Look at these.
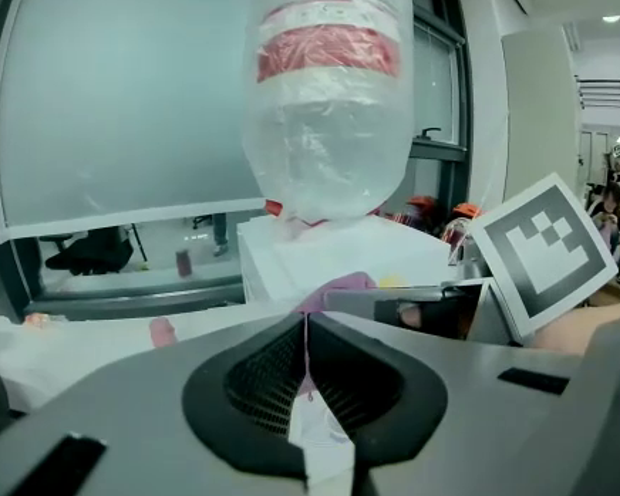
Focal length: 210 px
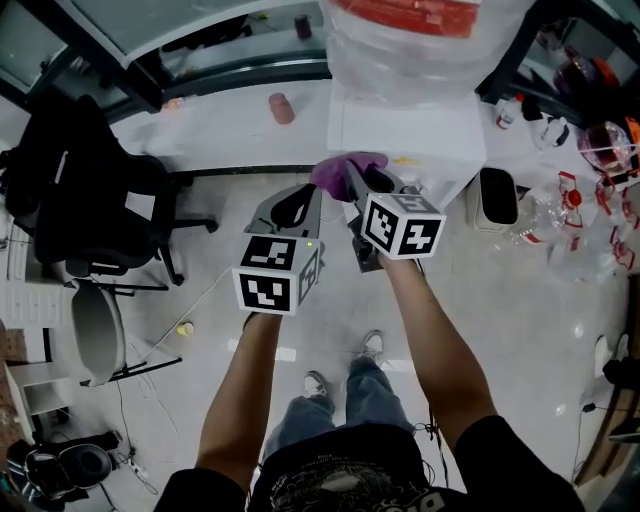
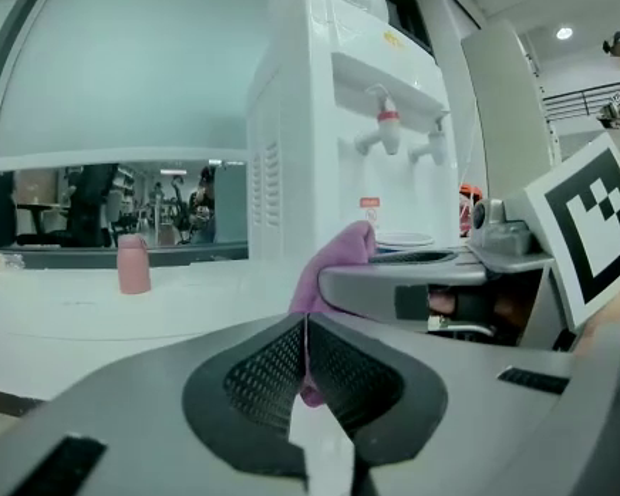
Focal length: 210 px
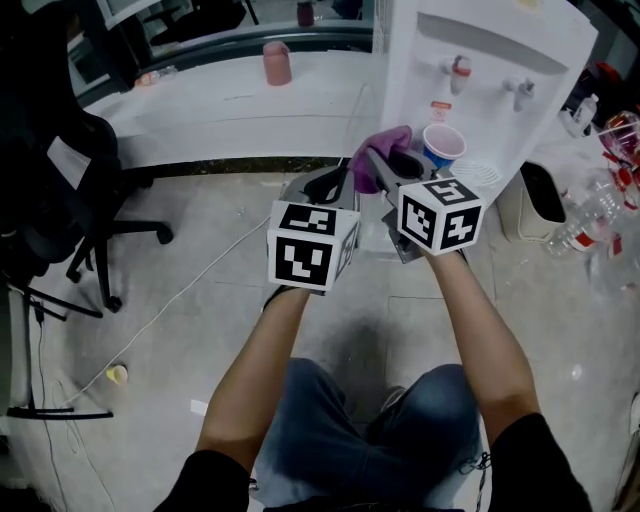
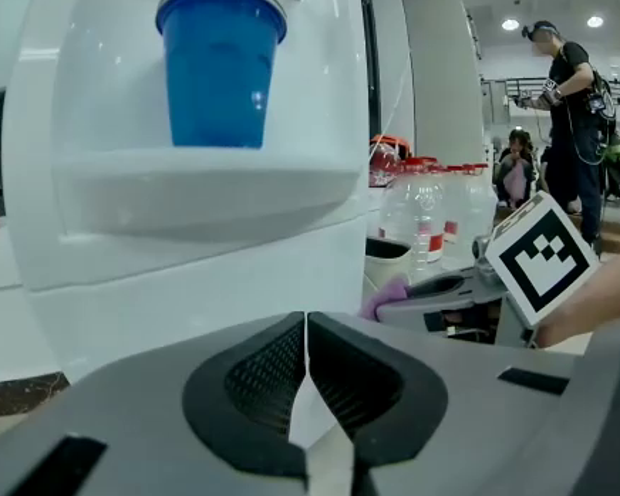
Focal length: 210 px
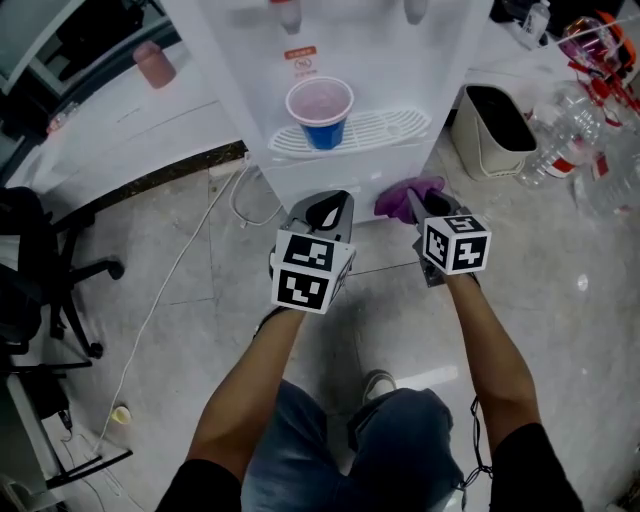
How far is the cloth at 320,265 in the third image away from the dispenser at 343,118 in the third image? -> 18.0 cm
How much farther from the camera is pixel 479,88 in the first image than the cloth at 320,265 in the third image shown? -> 78.7 cm
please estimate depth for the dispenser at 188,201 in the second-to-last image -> 8.7 cm
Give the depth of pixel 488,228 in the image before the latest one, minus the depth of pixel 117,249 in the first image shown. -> -34.0 cm
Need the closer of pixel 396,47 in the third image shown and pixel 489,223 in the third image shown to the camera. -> pixel 489,223 in the third image shown
